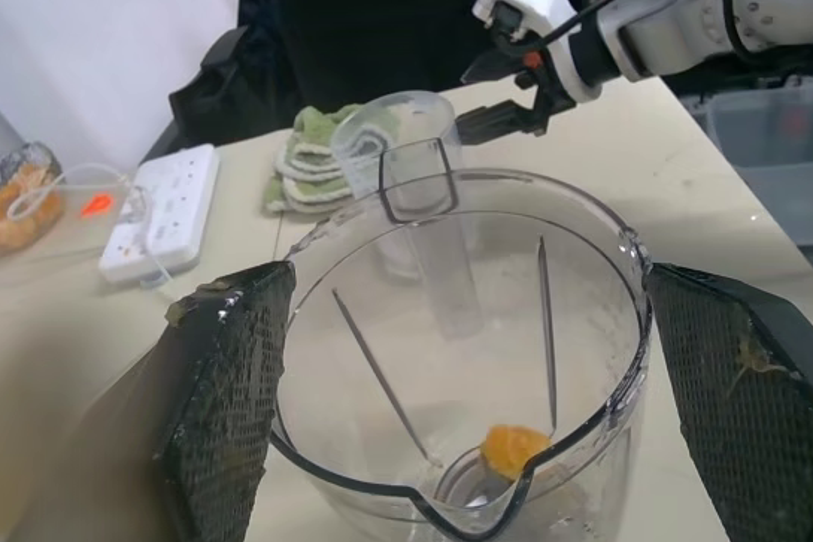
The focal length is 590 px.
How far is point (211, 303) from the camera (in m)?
0.076
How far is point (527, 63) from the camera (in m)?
0.396
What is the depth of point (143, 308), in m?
0.509
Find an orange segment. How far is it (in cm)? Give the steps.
Position in the image: (509, 445)
Opposite edges: (490, 466), (528, 428)
Span in pixels = √((528 - 490)² + (466 - 428)²) = 54 px
True span ≈ 2.6 cm
Depth = focal length × true span / span in pixels = 590 × 2.6 / 54 = 28.4 cm
